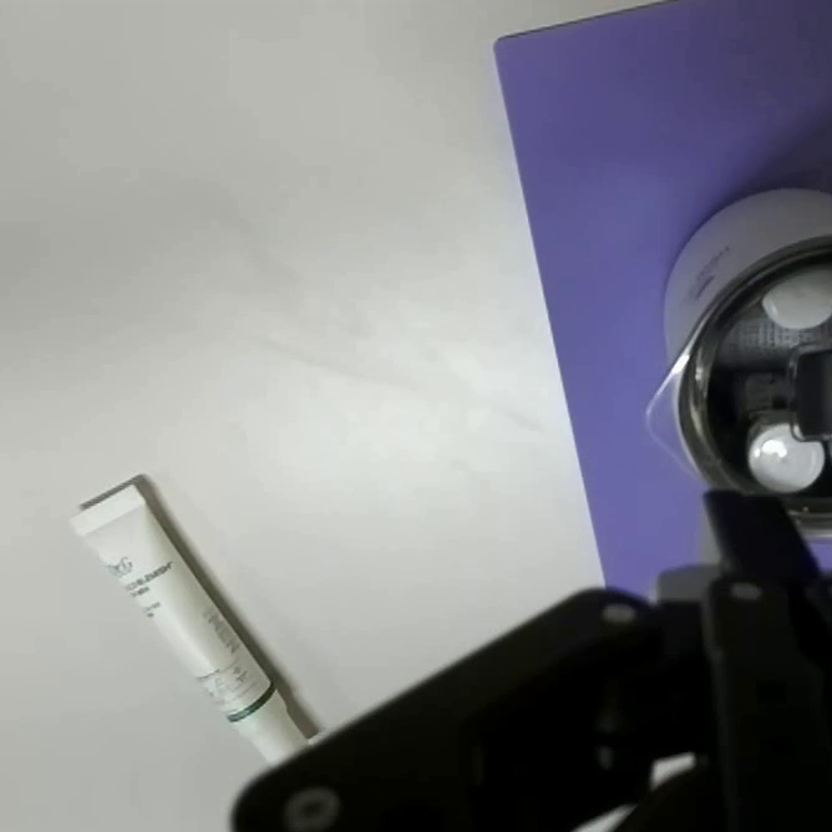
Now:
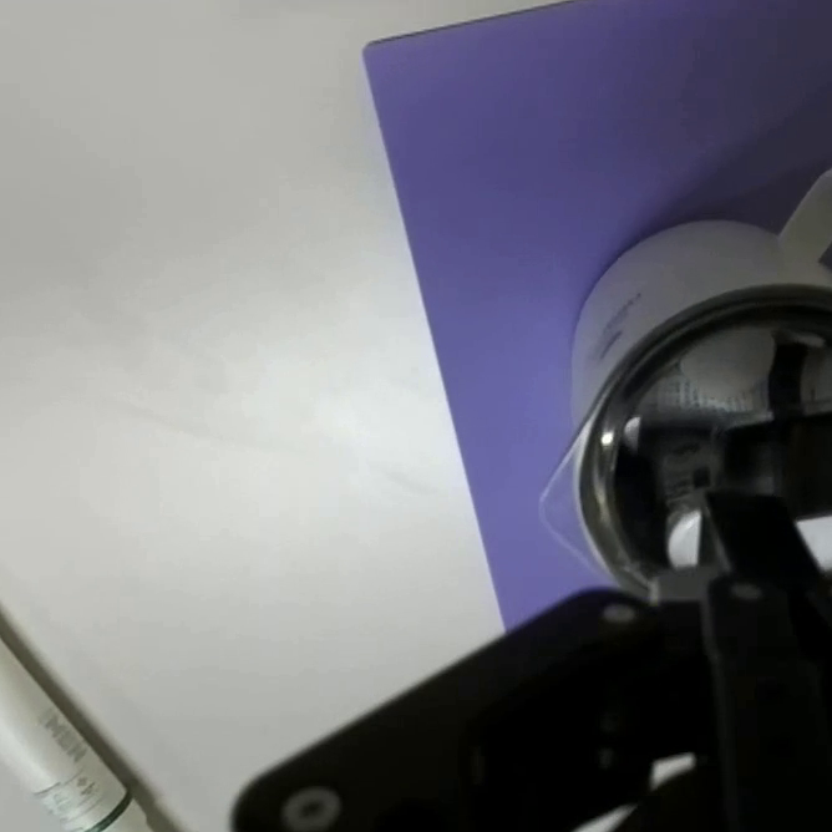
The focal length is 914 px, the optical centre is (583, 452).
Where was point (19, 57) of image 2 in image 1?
[211, 55]
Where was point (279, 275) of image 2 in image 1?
[416, 237]
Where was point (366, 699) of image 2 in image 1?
[476, 609]
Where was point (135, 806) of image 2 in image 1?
[277, 696]
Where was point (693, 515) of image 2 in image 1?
[773, 430]
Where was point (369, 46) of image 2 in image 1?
[498, 41]
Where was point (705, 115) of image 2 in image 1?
[784, 96]
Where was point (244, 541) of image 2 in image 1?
[377, 467]
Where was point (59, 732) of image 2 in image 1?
[219, 629]
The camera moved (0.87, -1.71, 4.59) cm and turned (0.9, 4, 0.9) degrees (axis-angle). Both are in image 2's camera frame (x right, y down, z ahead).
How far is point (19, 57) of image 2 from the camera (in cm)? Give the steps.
In image 1: (211, 55)
Lens distortion: small
Without the rotation = (211, 55) rotated by (-0.9, -4, -0.9) degrees = (131, 66)
Parallax in x = 131 - 19 = 112 px
Pixels from centre = 131 - 583 = -452 px
Depth = (focal length · move right - pixels from centre · move ahead) / parallax = (914 · 0.87 - (-452) · 4.59) / 112 = (795.18 - (-2074.68)) / 112 = 2869.86 / 112 = 25.6 cm
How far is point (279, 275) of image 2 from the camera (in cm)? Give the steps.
In image 1: (416, 237)
Lens distortion: small
Without the rotation = (416, 237) rotated by (-0.9, -4, -0.9) degrees = (347, 252)
Parallax in x = 347 - 279 = 68 px
Pixels from centre = 347 - 583 = -236 px
Depth = (focal length · move right - pixels from centre · move ahead) / parallax = (914 · 0.87 - (-236) · 4.59) / 68 = (795.18 - (-1083.24)) / 68 = 1878.42 / 68 = 27.6 cm
